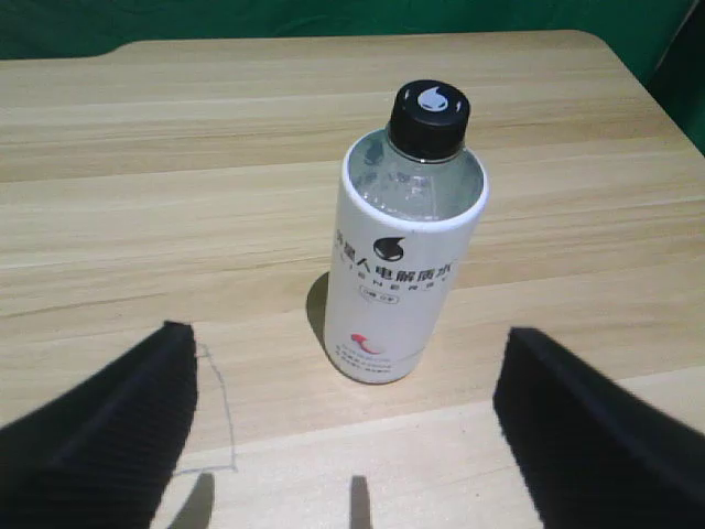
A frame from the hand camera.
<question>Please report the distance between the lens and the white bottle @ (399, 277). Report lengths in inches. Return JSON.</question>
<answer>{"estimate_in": 9.5}</answer>
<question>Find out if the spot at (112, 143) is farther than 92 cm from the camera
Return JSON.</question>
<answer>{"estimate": false}</answer>
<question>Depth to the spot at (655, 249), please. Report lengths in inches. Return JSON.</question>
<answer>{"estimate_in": 16.7}</answer>
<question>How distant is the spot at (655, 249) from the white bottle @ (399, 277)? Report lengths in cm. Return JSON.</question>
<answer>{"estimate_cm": 28.3}</answer>
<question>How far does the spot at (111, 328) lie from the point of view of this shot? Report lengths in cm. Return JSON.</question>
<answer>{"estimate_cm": 34.1}</answer>
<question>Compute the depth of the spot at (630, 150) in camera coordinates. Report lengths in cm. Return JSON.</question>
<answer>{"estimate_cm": 50.1}</answer>
